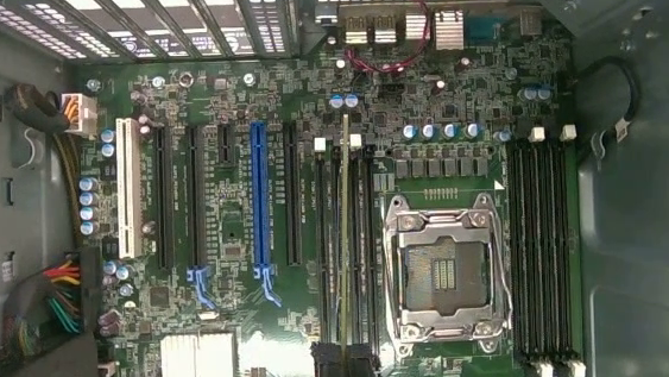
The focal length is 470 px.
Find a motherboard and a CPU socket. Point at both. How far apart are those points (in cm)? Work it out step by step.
Motherboard: pixel (216, 208), depth ~ 30.1 cm
CPU socket: pixel (446, 286), depth ~ 30.0 cm
Gap in the image plane ~ 15.5 cm
Depth gap = 30.1 - 30.0 = 0.1 cm
Total distance = sqrt(gap in the image plane**2 + depth gap**2) = sqrt(15.5**2 + 0.1**2) = 15.5 cm
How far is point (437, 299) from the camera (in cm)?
30.0
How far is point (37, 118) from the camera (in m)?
0.241
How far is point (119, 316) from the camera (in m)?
0.298
